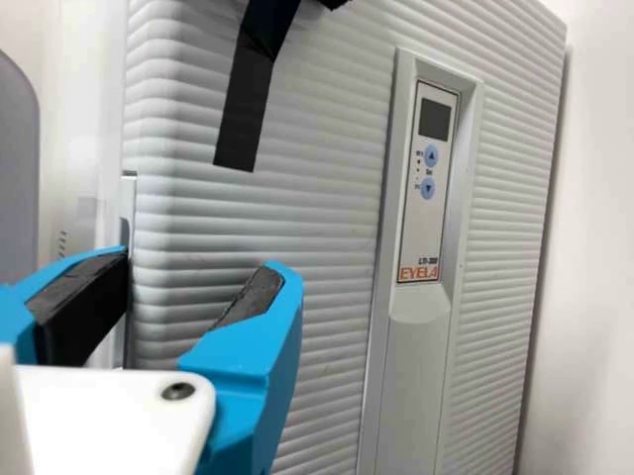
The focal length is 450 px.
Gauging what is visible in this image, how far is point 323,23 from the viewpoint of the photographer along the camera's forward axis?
131mm

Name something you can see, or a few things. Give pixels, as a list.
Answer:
- narrow metallic strip (129,209)
- inset control panel (428,188)

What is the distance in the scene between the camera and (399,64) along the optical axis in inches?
5.94
